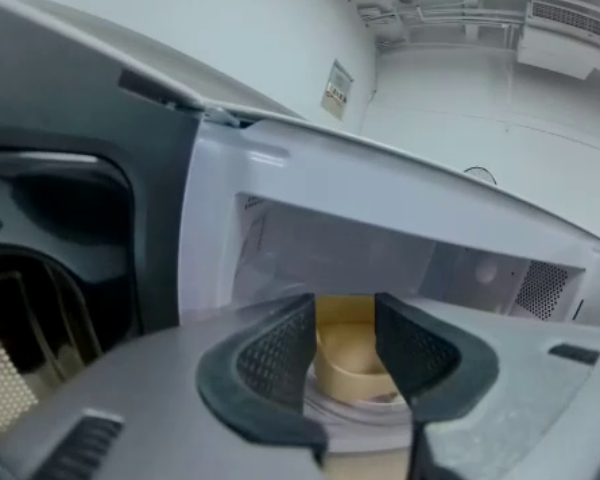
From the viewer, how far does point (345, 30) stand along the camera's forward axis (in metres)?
1.460

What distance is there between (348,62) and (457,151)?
1.715 meters

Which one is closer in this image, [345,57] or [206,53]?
[206,53]

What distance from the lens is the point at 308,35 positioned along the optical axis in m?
1.276

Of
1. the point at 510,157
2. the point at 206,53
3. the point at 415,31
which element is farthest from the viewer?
the point at 415,31

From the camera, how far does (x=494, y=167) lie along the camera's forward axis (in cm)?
146.8

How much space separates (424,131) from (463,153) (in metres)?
0.569

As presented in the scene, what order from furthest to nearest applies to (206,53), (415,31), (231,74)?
(415,31) > (231,74) > (206,53)

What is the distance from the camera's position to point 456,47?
1318 millimetres

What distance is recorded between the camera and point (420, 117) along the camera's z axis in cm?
192.5

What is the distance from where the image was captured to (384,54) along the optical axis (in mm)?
2018

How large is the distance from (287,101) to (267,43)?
0.527m

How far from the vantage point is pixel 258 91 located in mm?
1326

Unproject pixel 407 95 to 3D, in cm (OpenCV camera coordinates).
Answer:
(136.4, -190.0, 195.8)

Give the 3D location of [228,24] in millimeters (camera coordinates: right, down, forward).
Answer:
(-582, -1361, 892)

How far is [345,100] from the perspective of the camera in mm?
2054

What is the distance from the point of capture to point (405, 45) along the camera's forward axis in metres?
1.695

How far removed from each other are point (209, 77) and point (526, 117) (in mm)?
3157

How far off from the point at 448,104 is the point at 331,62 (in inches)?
60.24

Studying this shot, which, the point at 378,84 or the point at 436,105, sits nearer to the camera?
the point at 436,105

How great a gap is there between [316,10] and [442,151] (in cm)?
209.0

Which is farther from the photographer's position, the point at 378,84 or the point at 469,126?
the point at 378,84

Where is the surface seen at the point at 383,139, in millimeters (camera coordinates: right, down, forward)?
(1090, -1338, 2312)
